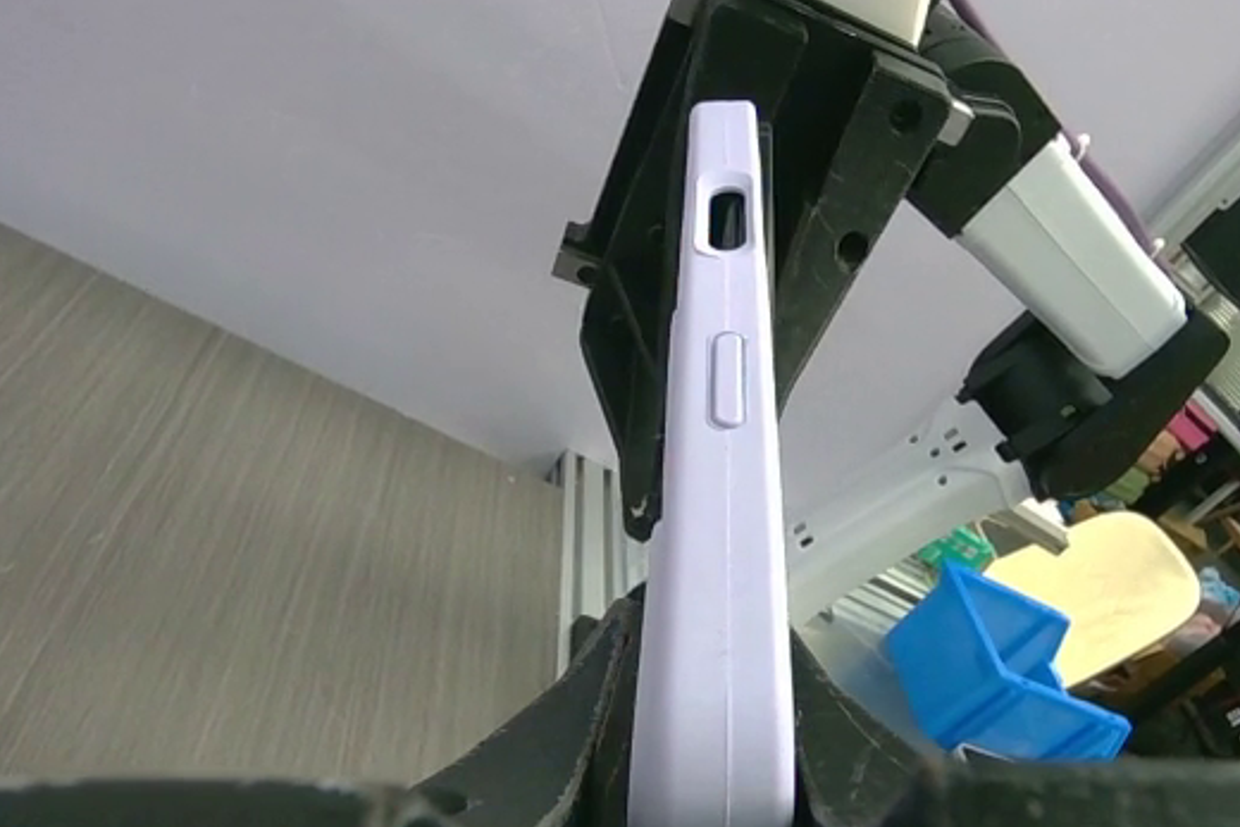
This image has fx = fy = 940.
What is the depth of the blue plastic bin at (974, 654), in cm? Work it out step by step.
True size ≈ 24.7 cm
Edge pixels: (894, 628), (1124, 738)
Size in pixels = sqrt((1124 - 894)^2 + (738 - 628)^2) = 255 px
Distance from the camera = focal length * true size / size in pixels = 940 * 24.7 / 255 = 91.1 cm
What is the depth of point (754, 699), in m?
0.076
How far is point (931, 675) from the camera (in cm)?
90.9
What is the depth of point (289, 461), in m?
0.648
